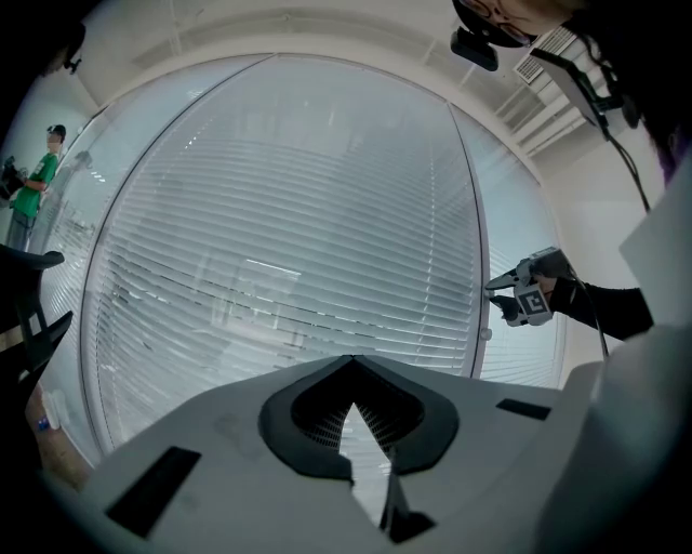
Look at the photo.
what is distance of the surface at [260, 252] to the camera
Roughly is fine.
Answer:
about 25 centimeters
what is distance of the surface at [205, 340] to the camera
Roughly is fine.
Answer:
about 20 centimeters
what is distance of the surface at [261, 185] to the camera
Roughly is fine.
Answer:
about 27 centimeters
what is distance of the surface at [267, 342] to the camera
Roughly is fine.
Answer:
about 23 centimeters
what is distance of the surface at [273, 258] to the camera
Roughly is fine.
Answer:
about 25 centimeters
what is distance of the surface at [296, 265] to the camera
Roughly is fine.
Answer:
about 26 centimeters
